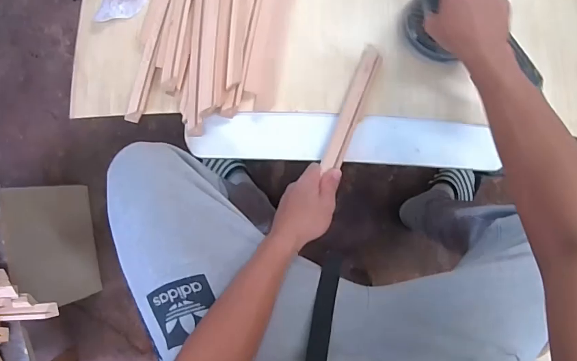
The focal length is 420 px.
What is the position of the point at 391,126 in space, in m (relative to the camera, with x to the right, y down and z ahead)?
(0.152, -0.082, 0.608)

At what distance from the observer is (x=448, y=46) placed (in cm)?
42.7

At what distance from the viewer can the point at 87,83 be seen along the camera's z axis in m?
0.60

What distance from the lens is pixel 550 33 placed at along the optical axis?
2.010 feet

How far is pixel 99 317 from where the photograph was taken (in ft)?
3.42

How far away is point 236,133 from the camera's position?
0.60m

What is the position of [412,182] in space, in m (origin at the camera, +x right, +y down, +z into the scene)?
(0.316, 0.001, 1.042)

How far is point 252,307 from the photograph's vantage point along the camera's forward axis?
433mm

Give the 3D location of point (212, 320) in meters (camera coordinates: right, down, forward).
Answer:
(-0.081, 0.144, 0.415)

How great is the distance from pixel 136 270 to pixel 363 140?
35.6cm

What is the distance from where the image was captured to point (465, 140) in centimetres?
61.8

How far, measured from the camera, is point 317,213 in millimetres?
524

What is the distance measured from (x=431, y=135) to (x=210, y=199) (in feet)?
1.12

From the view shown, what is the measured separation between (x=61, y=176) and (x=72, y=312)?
380 millimetres

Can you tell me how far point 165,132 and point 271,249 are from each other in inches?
27.56

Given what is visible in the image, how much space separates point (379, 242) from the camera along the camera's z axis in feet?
3.30
